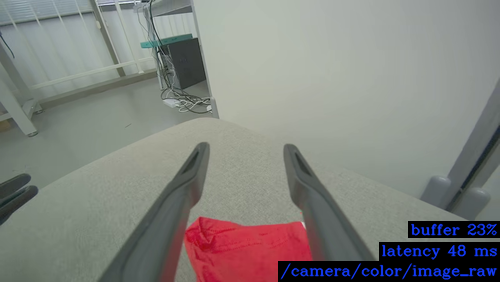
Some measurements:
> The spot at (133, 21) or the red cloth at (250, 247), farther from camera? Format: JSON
{"answer": "spot at (133, 21)"}
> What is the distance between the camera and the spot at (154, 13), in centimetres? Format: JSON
{"answer_cm": 140.9}
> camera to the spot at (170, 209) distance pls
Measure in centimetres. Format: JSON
{"answer_cm": 6.6}
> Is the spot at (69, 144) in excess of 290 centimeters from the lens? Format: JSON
{"answer": false}
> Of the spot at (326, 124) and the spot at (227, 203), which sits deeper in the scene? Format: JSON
{"answer": "spot at (326, 124)"}
